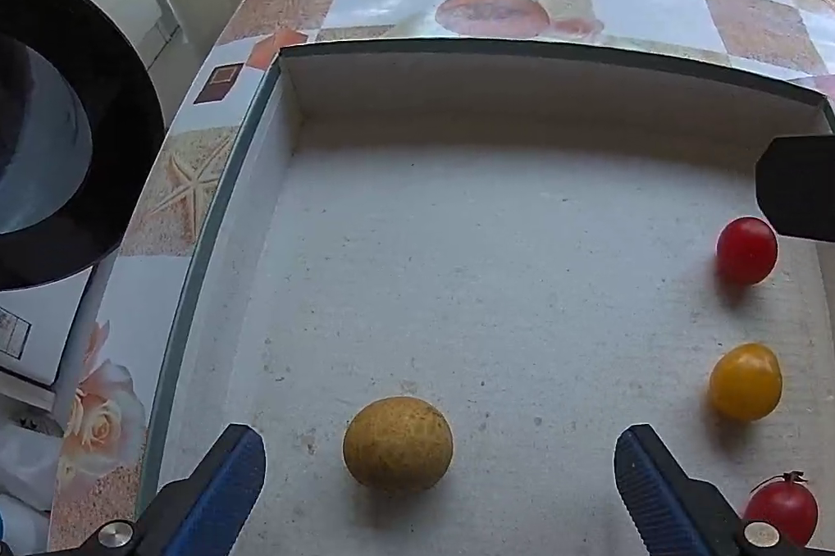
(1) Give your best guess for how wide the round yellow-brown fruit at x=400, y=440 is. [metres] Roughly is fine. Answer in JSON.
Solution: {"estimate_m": 0.03}
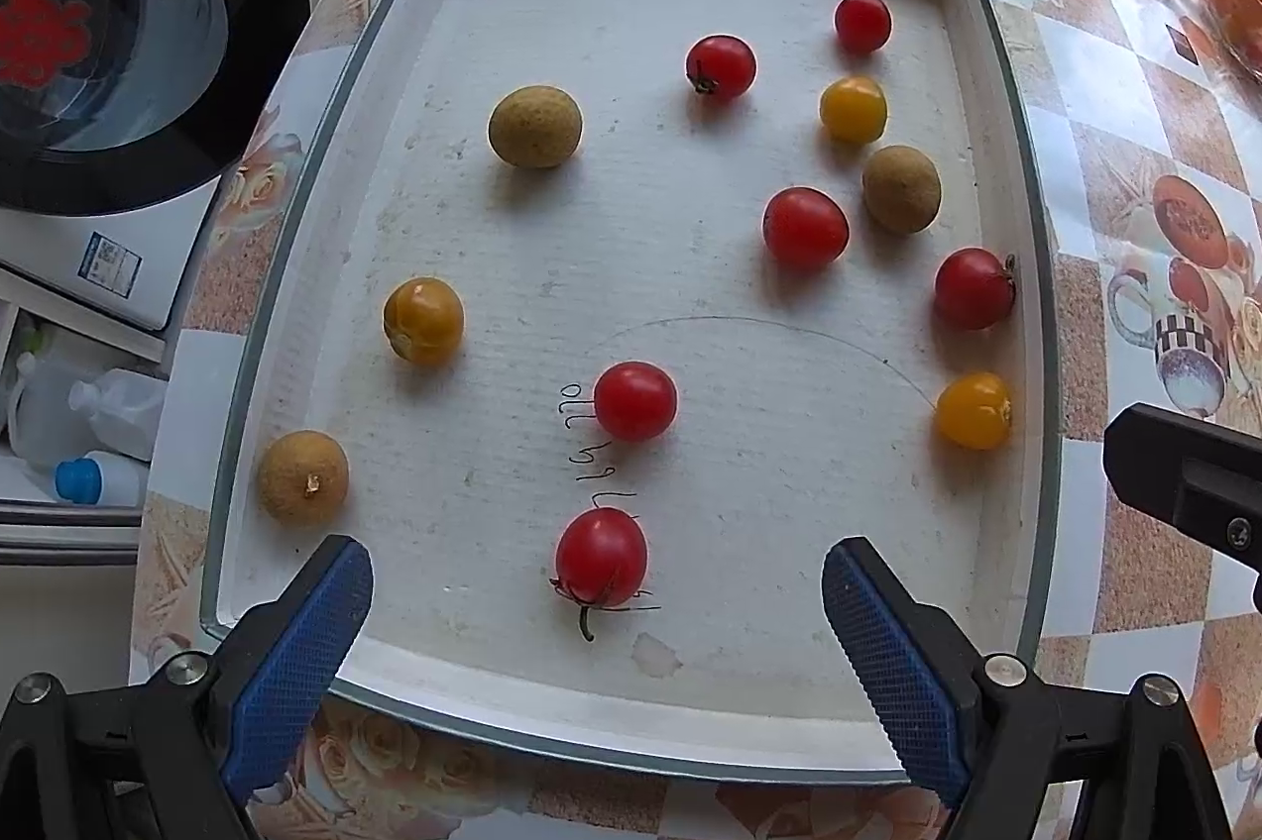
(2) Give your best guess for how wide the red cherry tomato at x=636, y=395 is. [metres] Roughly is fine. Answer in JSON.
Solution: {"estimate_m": 0.02}
